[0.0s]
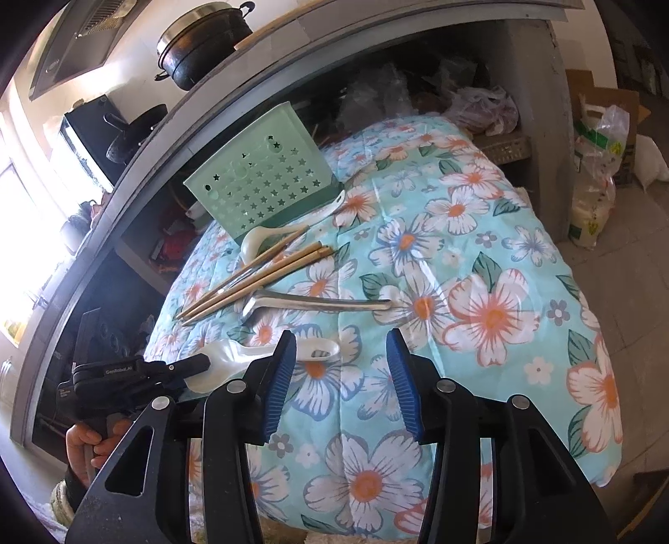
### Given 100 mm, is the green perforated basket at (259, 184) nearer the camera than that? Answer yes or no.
no

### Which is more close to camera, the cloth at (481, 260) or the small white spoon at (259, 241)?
the cloth

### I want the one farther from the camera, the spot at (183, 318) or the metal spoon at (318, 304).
the spot at (183, 318)

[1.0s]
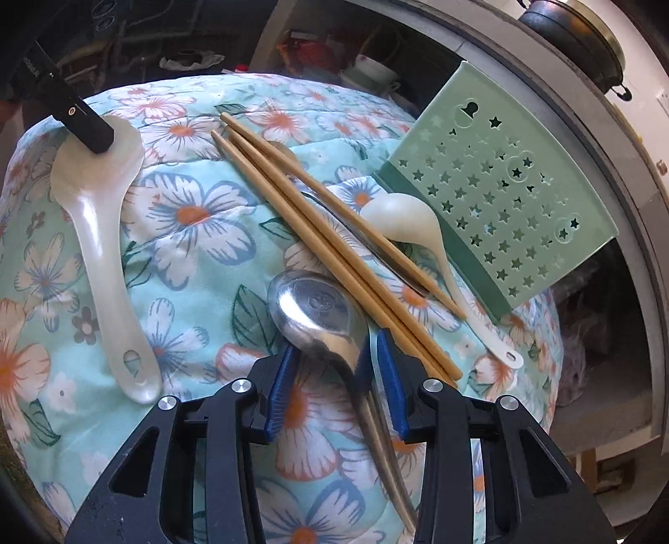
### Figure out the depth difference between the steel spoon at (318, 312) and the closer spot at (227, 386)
40 mm

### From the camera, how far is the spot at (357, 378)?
104 mm

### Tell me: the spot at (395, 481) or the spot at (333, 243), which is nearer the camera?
the spot at (395, 481)

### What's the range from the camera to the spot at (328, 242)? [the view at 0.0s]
260 mm

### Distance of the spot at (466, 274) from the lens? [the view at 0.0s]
169 mm

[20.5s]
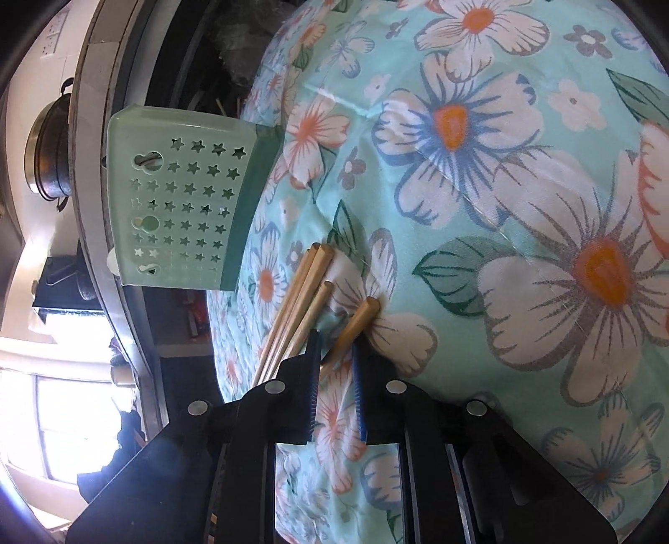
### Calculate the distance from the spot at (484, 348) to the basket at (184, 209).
219 mm

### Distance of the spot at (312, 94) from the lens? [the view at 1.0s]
254 mm

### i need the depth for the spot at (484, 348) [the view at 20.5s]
61 mm

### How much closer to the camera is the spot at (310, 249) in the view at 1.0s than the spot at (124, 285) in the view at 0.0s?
899 mm

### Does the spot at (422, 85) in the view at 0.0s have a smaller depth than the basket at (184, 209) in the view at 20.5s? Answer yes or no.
no

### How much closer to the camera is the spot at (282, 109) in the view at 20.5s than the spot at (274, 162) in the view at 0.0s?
118 mm

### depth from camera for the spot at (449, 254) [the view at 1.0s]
205 mm

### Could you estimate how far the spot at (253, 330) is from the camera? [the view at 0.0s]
228 mm

